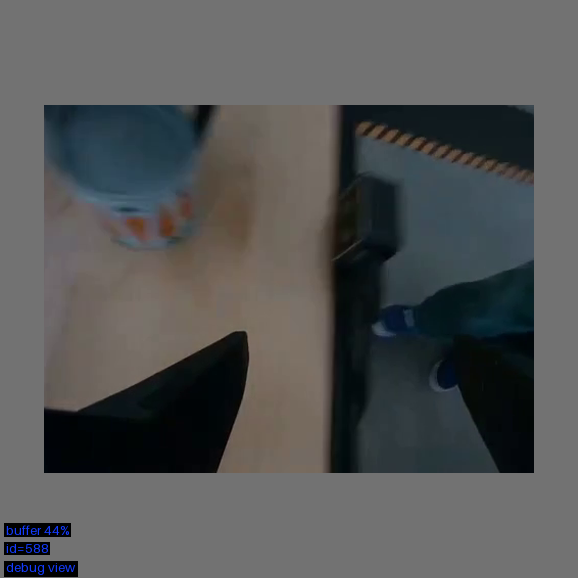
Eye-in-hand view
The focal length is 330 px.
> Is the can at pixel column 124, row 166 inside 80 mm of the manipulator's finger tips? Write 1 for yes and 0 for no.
0
